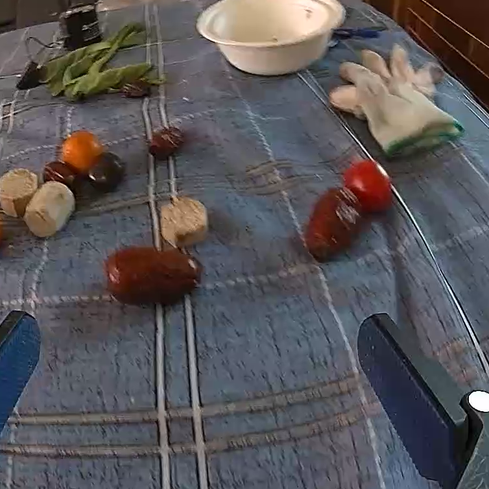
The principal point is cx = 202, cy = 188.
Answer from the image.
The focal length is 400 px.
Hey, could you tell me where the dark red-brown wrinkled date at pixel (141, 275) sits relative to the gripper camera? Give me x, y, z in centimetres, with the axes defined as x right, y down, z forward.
(-2.7, 3.5, 18.5)
